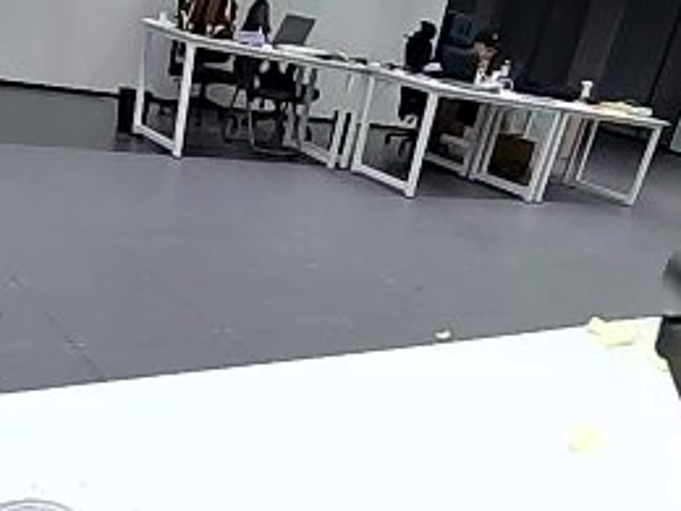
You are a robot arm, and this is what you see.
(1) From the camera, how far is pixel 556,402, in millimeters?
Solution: From where the picture was taken, pixel 556,402 is about 719 mm away.
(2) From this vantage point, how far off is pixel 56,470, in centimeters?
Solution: Seen from the camera, pixel 56,470 lies at a depth of 44.2 cm.
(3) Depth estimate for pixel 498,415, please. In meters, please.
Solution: Looking through the camera, pixel 498,415 is about 0.661 m away.
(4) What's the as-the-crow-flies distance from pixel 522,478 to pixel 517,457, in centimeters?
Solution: From pixel 522,478 to pixel 517,457 it is 2.9 cm.
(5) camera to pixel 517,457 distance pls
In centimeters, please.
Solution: Pixel 517,457 has a depth from the camera of 59.1 cm.
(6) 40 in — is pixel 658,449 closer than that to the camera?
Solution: Yes.
